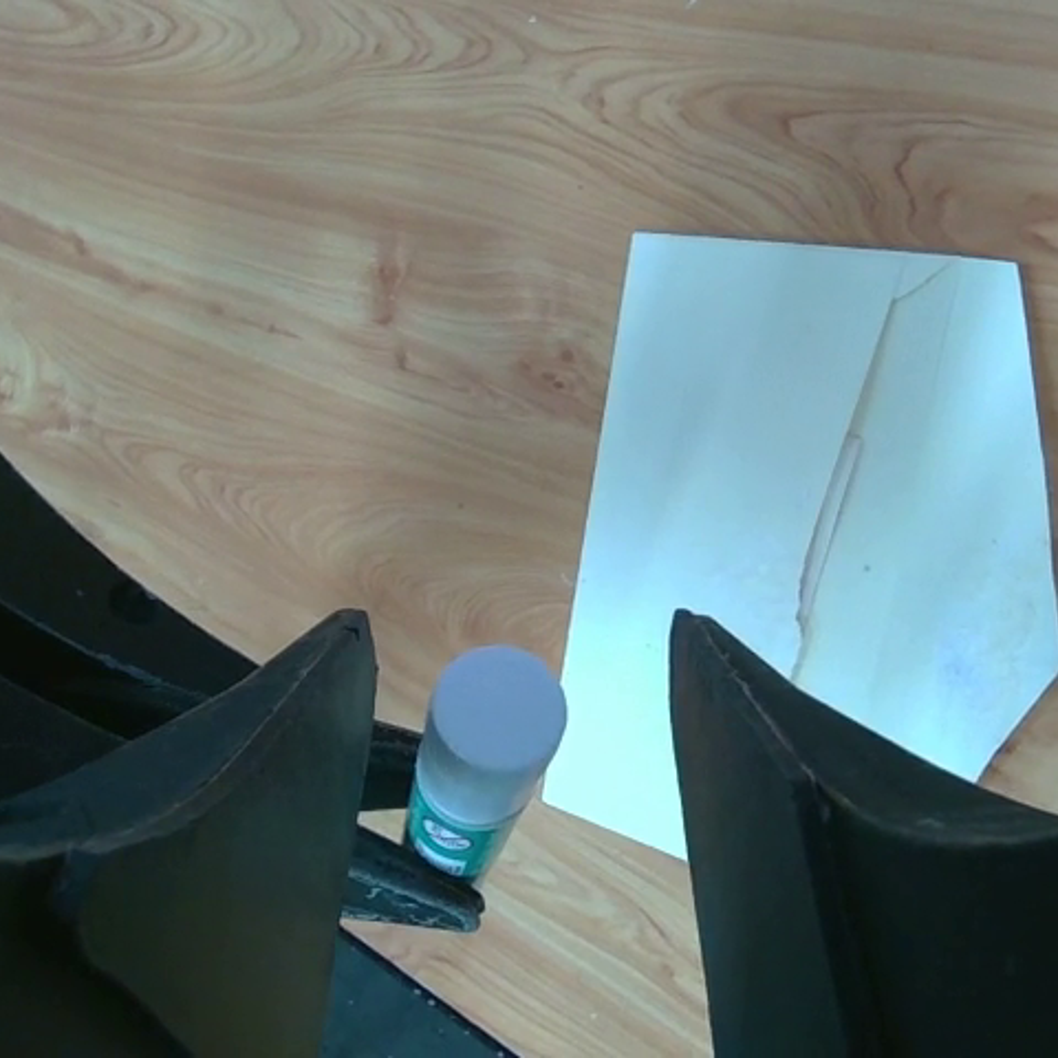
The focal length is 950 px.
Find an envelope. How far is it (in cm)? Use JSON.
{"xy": [818, 505], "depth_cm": 31.4}
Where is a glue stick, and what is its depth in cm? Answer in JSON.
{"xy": [499, 704], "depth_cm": 14.5}
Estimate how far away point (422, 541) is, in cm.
40.0
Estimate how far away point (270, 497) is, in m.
0.443
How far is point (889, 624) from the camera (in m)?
0.306
